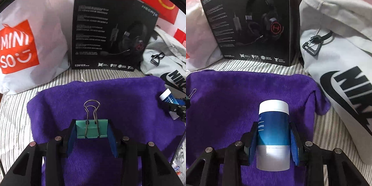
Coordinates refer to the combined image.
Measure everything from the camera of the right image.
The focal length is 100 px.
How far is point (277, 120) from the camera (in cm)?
9.4
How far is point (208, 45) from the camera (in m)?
0.212
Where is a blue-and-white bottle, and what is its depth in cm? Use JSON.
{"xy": [273, 135], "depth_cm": 8.5}
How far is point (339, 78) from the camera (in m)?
0.114
